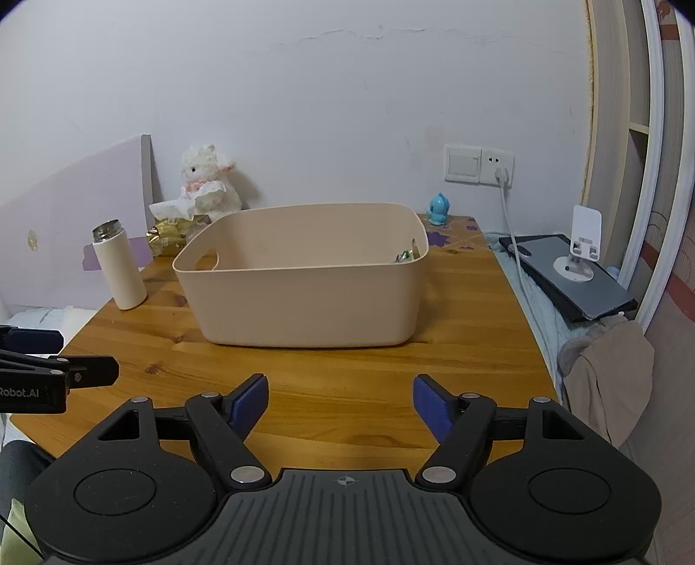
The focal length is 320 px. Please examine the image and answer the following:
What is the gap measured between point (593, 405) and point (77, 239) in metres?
1.464

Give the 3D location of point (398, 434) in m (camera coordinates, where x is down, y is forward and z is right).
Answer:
(0.123, 0.287, 0.050)

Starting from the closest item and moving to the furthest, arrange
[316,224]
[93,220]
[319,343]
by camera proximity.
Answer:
[319,343], [316,224], [93,220]

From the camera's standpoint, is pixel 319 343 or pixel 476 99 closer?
pixel 319 343

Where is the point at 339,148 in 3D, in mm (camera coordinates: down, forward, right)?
(-373, 712, -12)

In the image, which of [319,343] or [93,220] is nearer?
[319,343]

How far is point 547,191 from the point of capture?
0.685 metres

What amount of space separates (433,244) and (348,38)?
0.515 m

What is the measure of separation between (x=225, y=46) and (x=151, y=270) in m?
0.579

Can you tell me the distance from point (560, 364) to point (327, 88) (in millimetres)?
748

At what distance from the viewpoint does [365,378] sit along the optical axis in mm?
350

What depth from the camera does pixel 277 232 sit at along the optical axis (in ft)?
1.663

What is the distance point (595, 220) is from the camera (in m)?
0.501

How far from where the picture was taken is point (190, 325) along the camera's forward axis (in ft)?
1.467

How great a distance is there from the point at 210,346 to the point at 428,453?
0.303m

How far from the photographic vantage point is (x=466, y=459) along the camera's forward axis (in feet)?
0.203

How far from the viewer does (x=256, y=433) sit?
0.295 metres

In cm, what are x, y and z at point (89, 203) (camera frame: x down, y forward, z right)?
(-32.7, 76.8, -82.7)

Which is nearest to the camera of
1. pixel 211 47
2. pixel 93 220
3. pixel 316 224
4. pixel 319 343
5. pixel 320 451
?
pixel 320 451

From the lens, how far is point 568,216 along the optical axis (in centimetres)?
70.9

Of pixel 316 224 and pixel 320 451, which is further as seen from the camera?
pixel 316 224

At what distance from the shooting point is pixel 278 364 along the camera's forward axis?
1.228 ft

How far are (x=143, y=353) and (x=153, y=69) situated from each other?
2.563 ft
